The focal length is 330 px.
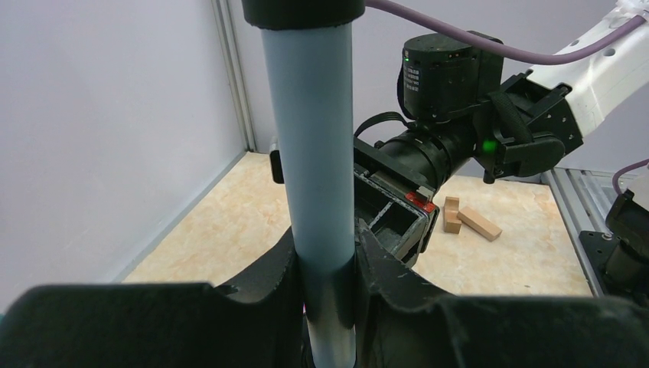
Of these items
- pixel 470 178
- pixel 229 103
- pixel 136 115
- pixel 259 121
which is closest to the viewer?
pixel 136 115

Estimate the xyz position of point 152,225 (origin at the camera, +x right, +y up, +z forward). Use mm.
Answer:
(-337, -79, 624)

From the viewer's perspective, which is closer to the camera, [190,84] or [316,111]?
[316,111]

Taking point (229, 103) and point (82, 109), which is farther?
point (229, 103)

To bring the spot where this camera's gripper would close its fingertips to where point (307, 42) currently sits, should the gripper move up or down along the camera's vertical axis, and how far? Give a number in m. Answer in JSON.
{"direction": "up", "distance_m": 0.047}

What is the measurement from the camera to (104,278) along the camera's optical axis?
1.758 feet

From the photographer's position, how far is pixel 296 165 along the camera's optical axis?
0.261 ft

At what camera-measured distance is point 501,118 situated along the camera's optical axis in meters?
0.261

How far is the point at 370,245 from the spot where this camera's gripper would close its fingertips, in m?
0.041

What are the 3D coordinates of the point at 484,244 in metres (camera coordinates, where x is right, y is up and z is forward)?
(0.263, -0.103, 0.559)

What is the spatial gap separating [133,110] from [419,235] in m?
0.548

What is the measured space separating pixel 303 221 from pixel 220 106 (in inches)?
30.39

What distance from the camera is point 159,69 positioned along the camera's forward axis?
23.67 inches

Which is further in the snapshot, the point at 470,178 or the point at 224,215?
the point at 470,178

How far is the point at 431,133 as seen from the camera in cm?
26.8

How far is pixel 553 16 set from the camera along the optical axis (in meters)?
0.580

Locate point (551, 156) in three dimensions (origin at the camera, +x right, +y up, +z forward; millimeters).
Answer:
(179, 23, 265)

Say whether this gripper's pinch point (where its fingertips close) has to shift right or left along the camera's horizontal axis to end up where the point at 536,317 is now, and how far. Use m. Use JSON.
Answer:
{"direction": "right", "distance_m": 0.020}

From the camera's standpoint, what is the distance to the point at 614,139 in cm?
65.8

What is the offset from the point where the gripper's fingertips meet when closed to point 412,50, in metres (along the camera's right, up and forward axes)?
(0.060, 0.116, 0.089)

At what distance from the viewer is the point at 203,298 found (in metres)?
0.035

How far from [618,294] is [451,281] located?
0.512 m

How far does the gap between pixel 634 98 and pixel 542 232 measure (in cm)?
31.8

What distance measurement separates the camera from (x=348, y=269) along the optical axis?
104 millimetres

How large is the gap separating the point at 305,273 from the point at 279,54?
66 millimetres

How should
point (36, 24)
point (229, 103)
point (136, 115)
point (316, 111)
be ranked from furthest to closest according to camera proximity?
point (229, 103) > point (136, 115) > point (36, 24) > point (316, 111)

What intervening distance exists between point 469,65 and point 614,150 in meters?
0.655
